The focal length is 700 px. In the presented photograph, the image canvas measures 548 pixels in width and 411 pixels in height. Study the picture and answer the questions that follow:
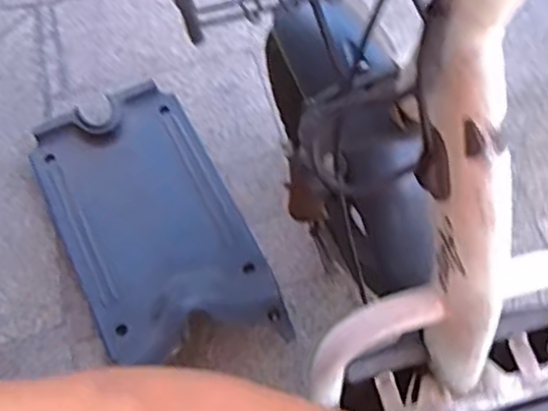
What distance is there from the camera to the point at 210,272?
2.885 feet

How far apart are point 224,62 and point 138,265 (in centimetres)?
34.8

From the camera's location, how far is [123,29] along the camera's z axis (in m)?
1.087

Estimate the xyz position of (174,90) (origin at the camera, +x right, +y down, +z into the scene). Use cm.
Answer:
(-14.8, -17.0, 103.7)

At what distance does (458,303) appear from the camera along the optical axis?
0.461 metres

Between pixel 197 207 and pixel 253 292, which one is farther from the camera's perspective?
pixel 197 207

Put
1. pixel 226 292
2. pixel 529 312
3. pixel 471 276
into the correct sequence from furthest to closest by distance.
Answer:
pixel 226 292
pixel 529 312
pixel 471 276

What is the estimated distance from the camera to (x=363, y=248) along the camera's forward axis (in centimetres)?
77.0

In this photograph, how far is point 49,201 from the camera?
96.8 cm

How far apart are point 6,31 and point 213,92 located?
351 millimetres

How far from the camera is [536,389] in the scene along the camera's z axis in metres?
0.579

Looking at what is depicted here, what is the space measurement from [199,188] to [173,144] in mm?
76

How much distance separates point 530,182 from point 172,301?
1.641 ft

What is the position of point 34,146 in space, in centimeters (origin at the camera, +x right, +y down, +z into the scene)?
(-34.1, -8.5, 99.7)

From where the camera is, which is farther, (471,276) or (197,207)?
(197,207)

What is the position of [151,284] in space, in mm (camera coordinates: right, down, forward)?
(-154, 99, 877)

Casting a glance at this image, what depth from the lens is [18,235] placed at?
0.945m

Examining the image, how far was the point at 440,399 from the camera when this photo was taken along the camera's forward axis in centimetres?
57.7

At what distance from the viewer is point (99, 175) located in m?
0.974

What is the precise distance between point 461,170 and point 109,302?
58.4 centimetres

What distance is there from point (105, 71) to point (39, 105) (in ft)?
0.360

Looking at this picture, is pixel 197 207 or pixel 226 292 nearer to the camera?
pixel 226 292

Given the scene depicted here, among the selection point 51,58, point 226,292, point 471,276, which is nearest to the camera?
point 471,276
